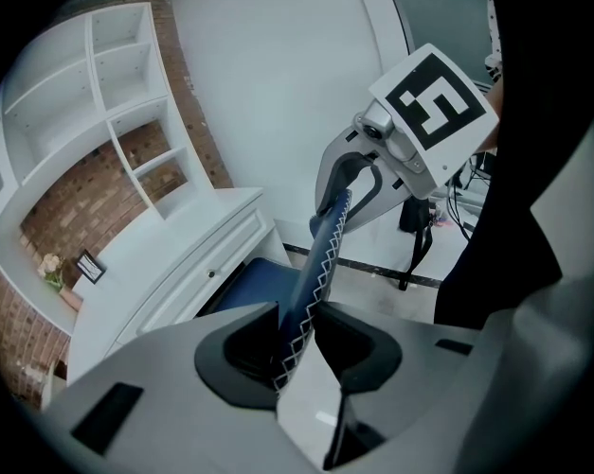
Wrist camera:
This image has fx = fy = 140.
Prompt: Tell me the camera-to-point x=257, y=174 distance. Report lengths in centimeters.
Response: 85.8

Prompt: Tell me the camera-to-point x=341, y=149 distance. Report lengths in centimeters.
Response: 13.7

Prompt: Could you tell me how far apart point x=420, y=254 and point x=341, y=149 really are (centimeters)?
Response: 78.9

